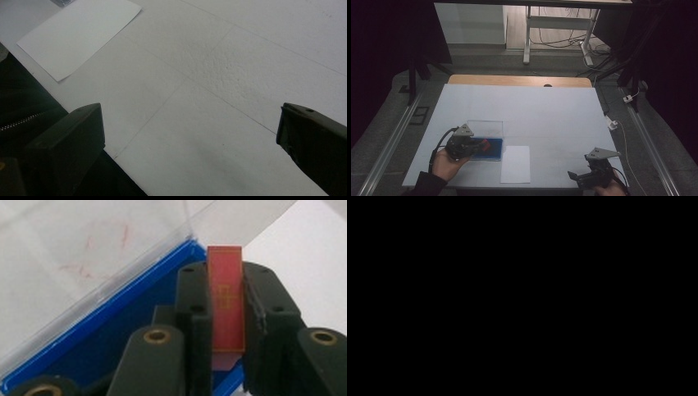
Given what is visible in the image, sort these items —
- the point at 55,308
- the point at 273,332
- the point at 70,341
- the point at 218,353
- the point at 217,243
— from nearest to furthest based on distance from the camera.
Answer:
the point at 273,332
the point at 218,353
the point at 70,341
the point at 55,308
the point at 217,243

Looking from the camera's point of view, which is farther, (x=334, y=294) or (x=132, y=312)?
(x=334, y=294)

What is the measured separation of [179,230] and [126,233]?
0.118ft

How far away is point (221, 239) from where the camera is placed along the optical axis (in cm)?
22.4

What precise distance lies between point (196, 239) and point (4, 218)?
0.125 m

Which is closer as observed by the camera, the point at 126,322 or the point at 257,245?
the point at 126,322

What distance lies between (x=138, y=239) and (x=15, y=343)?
0.098 m

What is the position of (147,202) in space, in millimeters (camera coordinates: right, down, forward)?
(-18, -67, 235)

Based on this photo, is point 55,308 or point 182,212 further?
point 182,212

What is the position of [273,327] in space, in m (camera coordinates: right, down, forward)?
(0.026, 0.008, 0.083)

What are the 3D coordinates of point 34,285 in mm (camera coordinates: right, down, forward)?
(-82, -7, 200)

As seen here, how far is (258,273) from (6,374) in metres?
0.127

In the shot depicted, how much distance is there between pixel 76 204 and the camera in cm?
23.0

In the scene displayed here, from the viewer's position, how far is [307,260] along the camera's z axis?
0.722ft

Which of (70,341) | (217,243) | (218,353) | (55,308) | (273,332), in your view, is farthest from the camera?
(217,243)

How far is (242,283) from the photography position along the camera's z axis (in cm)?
10.9

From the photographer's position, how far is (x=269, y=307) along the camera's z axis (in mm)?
87

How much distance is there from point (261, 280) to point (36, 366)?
0.390 feet

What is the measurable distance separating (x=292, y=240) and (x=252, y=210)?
1.45 inches

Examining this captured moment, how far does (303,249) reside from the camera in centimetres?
22.4

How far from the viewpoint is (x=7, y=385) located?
0.156 meters

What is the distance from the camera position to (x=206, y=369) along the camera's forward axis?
8.8cm

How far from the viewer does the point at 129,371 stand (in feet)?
0.222
